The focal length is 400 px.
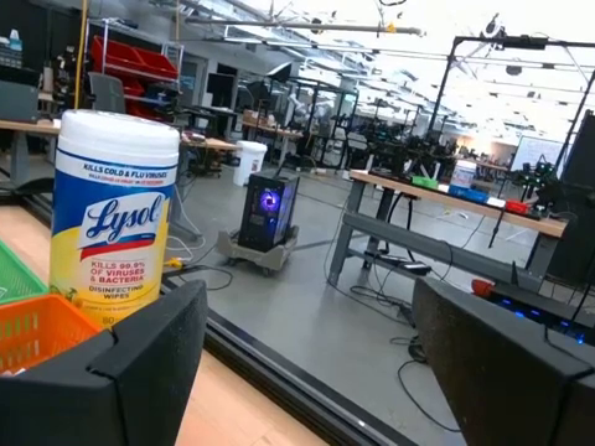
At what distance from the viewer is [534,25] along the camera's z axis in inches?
152.65

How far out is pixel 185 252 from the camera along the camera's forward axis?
2.647 meters

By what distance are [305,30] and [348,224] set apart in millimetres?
3297

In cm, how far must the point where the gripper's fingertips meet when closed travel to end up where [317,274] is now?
267.6

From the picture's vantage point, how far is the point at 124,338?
0.068m

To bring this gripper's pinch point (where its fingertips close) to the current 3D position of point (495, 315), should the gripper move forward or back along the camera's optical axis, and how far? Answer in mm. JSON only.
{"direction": "back", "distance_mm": 27}

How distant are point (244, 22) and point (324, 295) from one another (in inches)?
143.56

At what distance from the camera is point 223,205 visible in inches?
150.54

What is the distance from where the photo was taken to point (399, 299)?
2688 millimetres

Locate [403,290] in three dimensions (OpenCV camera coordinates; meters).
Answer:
(0.727, 0.468, 2.839)

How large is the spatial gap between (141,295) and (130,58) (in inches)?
146.48

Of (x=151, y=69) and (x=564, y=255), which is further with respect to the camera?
(x=151, y=69)

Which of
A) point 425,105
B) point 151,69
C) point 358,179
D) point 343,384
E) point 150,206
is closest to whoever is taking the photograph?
point 150,206

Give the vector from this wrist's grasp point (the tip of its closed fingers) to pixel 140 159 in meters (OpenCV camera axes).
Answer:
(-0.123, -0.068, 0.189)

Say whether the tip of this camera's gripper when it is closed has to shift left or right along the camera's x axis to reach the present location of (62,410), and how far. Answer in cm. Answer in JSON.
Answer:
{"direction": "left", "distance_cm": 3.0}

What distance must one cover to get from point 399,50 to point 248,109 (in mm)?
1825

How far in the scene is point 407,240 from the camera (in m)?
2.264

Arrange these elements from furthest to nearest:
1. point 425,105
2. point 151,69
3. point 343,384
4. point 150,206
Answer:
point 425,105, point 151,69, point 343,384, point 150,206

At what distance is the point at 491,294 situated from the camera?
76.85 inches

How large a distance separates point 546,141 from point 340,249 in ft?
8.107

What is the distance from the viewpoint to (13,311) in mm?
308

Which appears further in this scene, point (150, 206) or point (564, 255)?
point (564, 255)

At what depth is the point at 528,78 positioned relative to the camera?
12.397ft

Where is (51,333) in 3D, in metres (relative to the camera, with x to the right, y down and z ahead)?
(-0.213, 0.096, 0.331)

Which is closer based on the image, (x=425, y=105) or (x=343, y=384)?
(x=343, y=384)

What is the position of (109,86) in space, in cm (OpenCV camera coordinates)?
(-134.2, -97.7, 277.2)

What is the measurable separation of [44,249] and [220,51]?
4912mm
